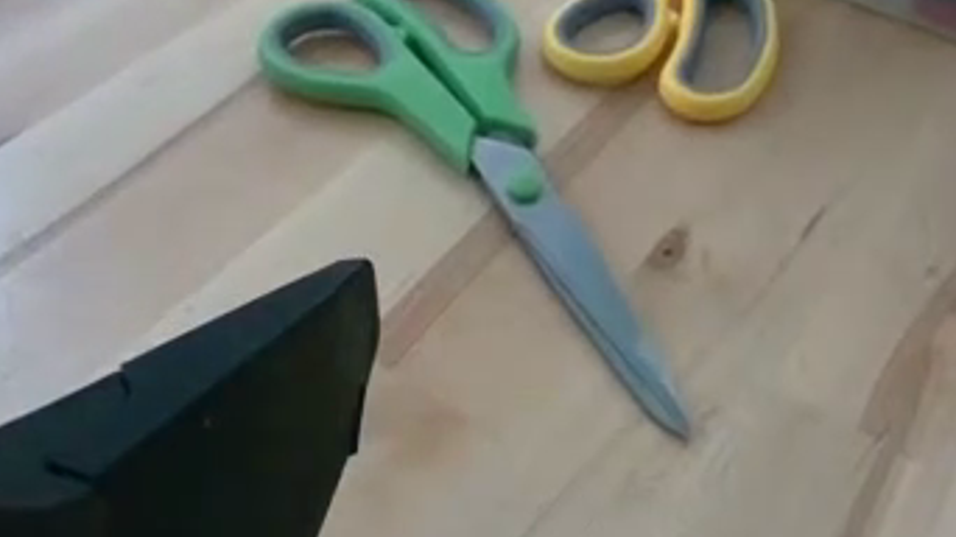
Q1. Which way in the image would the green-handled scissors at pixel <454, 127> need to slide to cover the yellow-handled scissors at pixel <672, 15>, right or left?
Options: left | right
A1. right

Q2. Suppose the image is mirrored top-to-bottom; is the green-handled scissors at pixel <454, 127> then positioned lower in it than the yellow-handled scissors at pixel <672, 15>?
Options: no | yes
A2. no

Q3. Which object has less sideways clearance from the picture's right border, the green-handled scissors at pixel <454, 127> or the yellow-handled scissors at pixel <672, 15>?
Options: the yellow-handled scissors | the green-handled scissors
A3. the yellow-handled scissors

